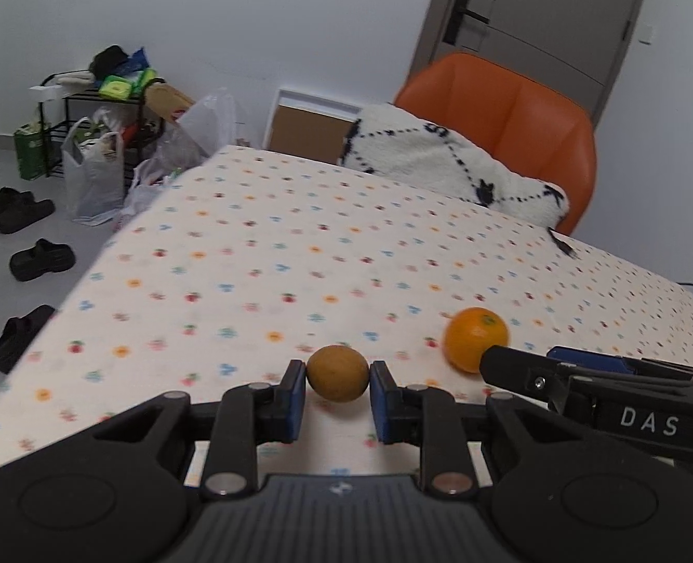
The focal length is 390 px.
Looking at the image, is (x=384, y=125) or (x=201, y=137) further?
(x=201, y=137)

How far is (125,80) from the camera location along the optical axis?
1.174 meters

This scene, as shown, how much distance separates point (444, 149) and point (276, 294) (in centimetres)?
56.7

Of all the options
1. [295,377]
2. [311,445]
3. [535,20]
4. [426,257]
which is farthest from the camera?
[535,20]

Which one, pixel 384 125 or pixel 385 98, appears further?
pixel 385 98

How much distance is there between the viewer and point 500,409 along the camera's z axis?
3.49 inches

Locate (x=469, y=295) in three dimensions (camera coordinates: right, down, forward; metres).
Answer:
(0.087, 0.010, 0.263)

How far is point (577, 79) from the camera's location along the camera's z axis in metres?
1.214

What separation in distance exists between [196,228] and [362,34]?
52.03 inches

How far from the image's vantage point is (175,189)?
0.898 feet

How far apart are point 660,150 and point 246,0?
1.580 meters

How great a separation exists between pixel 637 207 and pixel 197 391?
1432 millimetres

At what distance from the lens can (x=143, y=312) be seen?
0.591 ft

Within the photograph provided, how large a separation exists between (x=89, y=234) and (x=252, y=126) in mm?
745

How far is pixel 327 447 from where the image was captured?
153 mm

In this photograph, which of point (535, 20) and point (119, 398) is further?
point (535, 20)

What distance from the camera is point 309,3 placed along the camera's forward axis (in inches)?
45.21

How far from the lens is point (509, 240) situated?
1.144 ft

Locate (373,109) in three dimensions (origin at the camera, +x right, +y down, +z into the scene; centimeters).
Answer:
(5.3, -33.8, 70.9)

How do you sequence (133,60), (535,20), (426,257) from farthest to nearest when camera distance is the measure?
(133,60) → (535,20) → (426,257)

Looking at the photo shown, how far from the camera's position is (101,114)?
1213 millimetres

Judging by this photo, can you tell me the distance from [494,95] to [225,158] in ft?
2.118

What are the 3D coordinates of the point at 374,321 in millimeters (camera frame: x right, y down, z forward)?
(16, 23, 220)
